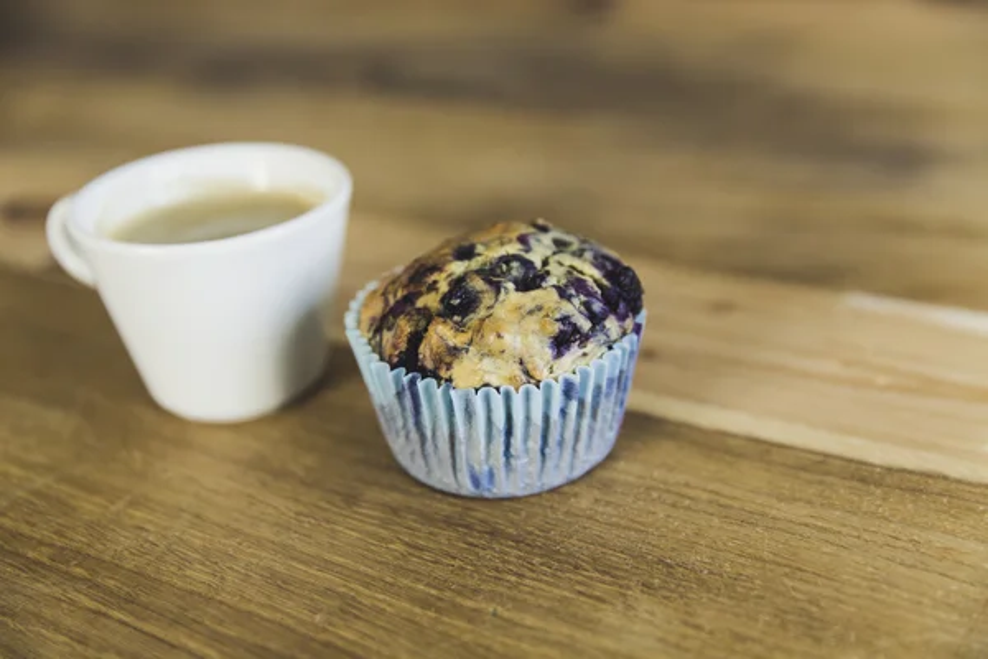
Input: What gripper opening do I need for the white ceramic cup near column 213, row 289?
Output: 0.075 meters
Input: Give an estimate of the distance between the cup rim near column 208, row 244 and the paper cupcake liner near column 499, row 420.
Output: 0.087 meters
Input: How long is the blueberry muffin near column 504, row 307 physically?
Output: 0.069 meters
